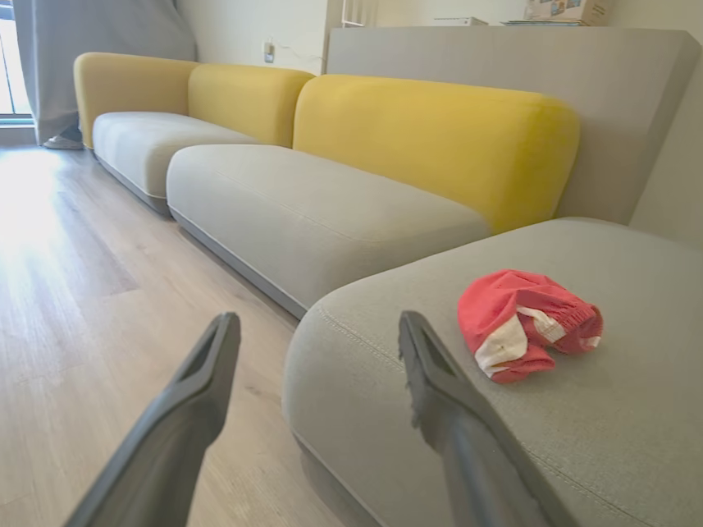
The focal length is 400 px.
Of left or right, which half of the picture contains the red garment @ (523, 315)?
Answer:
right
If this picture were projected onto a screen, which side would the yellow cushion @ (476, 143) be on for the audience in front: left or right?
Answer:
right
